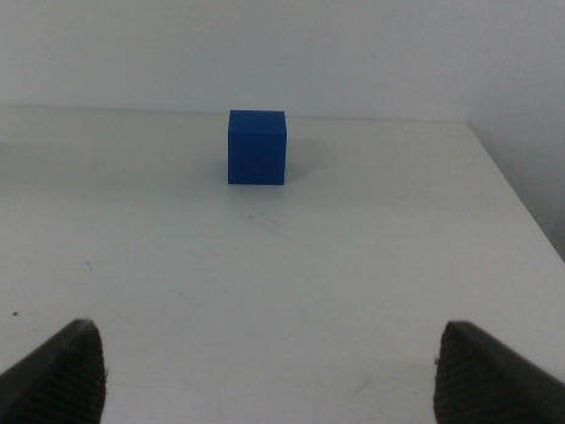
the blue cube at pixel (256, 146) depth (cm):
47.2
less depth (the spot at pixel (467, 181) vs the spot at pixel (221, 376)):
spot at pixel (221, 376)
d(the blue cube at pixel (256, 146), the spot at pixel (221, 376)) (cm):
22.4
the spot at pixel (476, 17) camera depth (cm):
59.5
